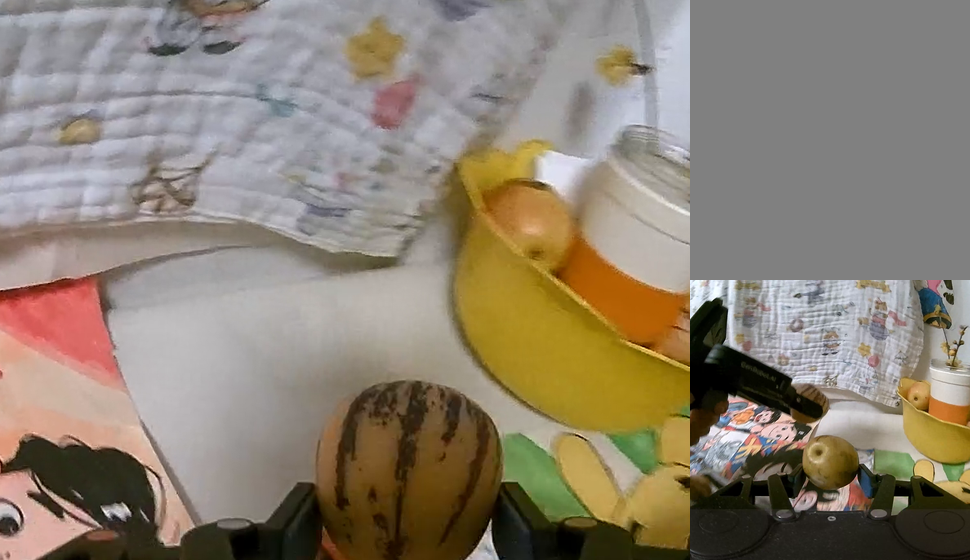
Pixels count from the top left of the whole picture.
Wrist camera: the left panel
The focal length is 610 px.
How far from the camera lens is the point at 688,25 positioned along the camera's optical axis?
1.269ft

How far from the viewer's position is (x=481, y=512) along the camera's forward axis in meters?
0.131

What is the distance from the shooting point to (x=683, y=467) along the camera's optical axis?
341mm

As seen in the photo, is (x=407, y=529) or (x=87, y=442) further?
(x=87, y=442)

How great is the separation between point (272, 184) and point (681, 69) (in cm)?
34.3

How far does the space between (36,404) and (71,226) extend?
8.1 cm

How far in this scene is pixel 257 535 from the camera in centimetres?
10.9

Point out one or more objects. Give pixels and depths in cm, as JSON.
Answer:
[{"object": "striped fruit", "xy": [408, 488], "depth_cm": 12.9}]

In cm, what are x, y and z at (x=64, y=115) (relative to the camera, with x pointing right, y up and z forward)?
(-10.5, 6.4, 20.4)

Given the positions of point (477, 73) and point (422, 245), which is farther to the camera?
point (422, 245)

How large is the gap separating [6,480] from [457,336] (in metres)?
0.272

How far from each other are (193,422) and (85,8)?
18.3 centimetres

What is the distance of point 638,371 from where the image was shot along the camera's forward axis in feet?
0.884

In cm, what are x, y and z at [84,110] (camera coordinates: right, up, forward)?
(-9.9, 6.6, 20.8)

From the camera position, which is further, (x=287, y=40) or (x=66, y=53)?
(x=287, y=40)

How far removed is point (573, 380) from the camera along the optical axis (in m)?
0.297

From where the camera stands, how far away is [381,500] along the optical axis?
13.0 centimetres

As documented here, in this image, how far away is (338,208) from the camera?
29.8cm
